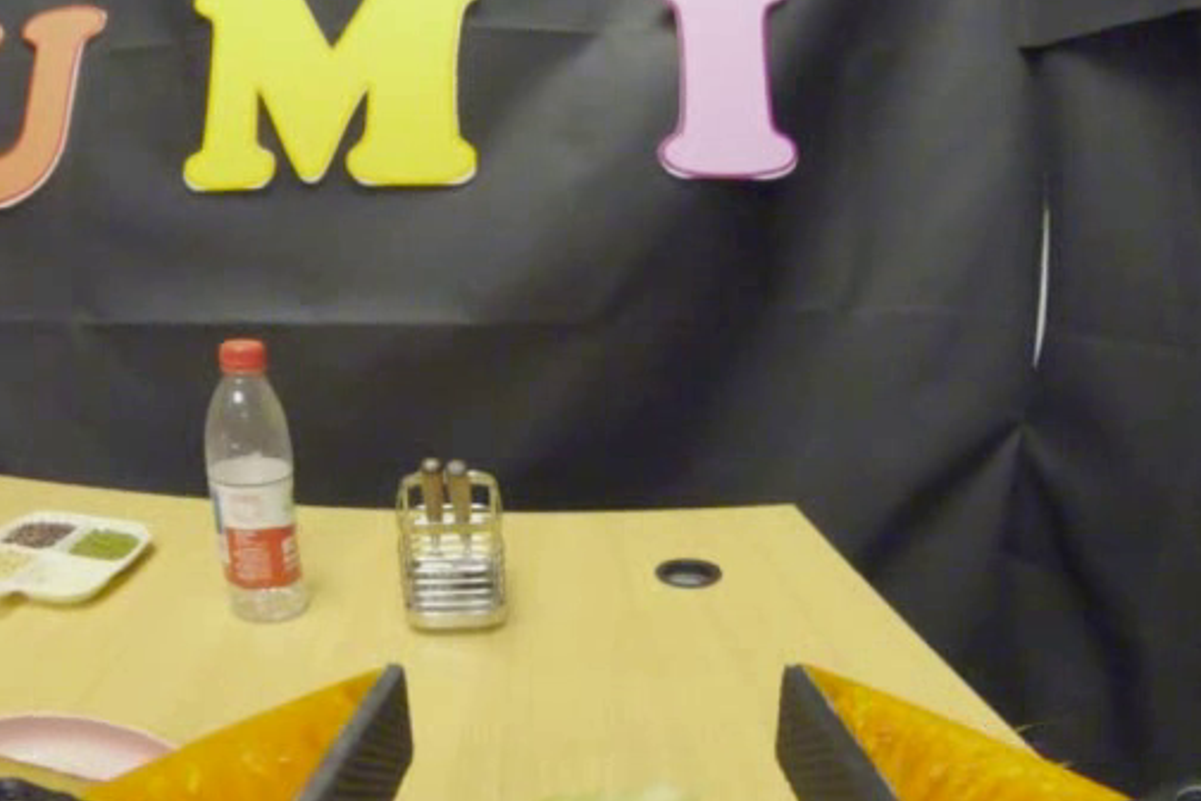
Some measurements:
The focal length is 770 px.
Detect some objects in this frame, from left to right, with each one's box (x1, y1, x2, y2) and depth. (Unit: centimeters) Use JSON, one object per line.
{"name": "plastic bottle", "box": [205, 339, 310, 622], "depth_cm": 46.9}
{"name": "metal toast rack", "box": [396, 458, 508, 629], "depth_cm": 51.2}

